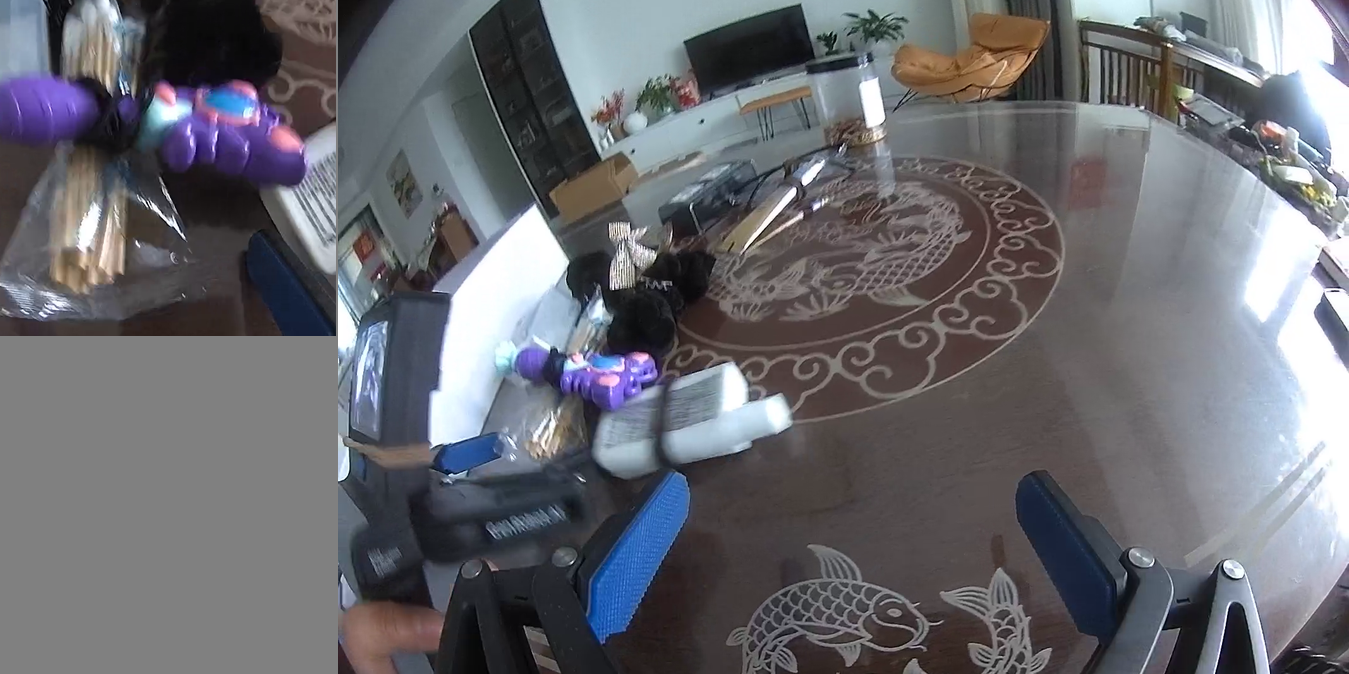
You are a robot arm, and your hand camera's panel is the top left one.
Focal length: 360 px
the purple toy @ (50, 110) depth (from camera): 10 centimetres.
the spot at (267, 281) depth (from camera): 10 centimetres.
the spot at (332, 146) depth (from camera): 11 centimetres.
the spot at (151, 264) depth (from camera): 12 centimetres.
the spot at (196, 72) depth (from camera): 13 centimetres.
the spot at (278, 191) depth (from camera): 11 centimetres.
